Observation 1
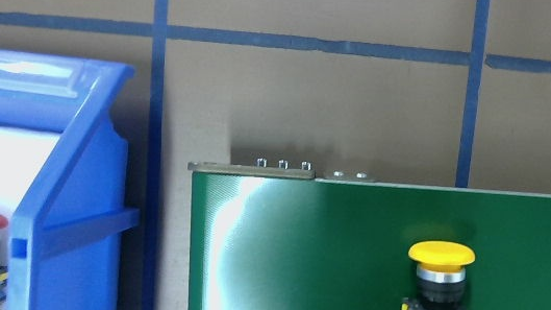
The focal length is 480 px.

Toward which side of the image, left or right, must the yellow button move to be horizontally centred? left
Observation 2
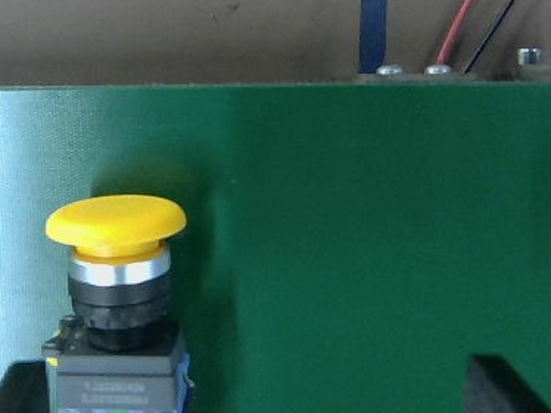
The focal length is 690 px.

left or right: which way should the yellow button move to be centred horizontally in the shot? right
